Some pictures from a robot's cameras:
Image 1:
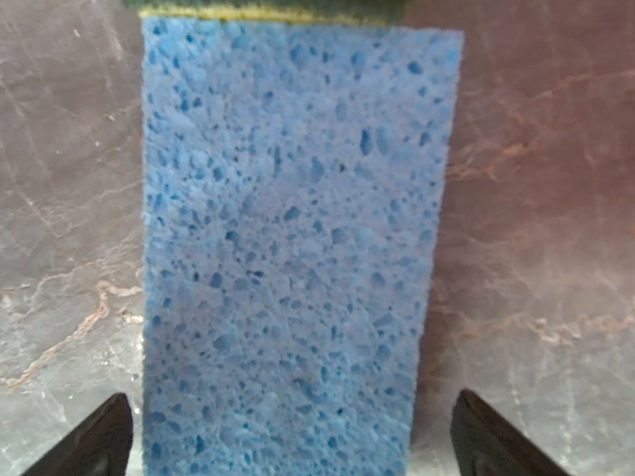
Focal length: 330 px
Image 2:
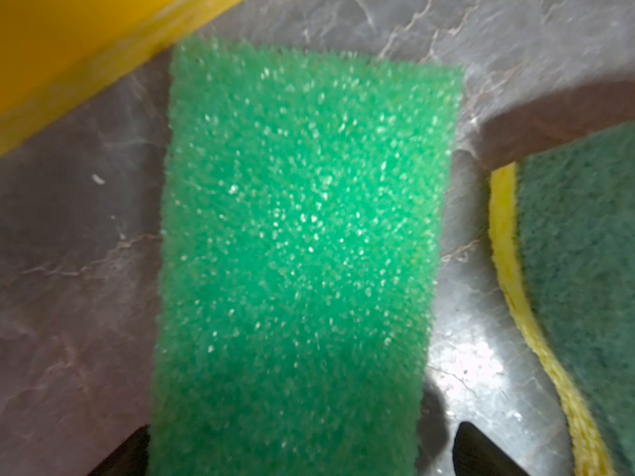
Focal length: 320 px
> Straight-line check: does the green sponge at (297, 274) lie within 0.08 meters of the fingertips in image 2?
Yes.
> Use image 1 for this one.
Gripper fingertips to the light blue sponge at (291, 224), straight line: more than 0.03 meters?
Yes.
